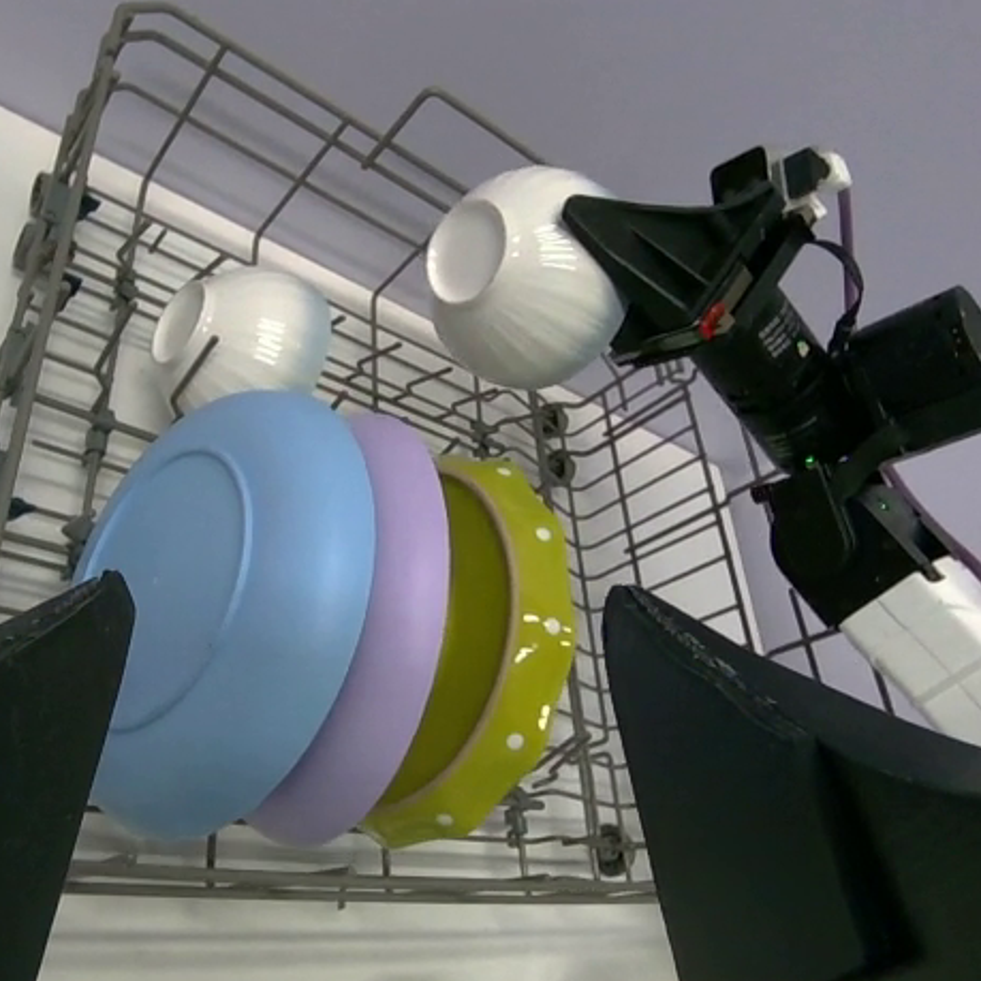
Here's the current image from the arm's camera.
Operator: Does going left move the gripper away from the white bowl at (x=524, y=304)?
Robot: Yes.
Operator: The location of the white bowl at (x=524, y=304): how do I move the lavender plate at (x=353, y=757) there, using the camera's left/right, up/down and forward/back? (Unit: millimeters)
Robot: Right by 78 millimetres, up by 189 millimetres and forward by 101 millimetres.
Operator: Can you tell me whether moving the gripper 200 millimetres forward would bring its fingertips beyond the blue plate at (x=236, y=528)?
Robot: Yes.
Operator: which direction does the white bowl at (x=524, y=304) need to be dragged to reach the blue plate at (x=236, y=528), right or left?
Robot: Left.
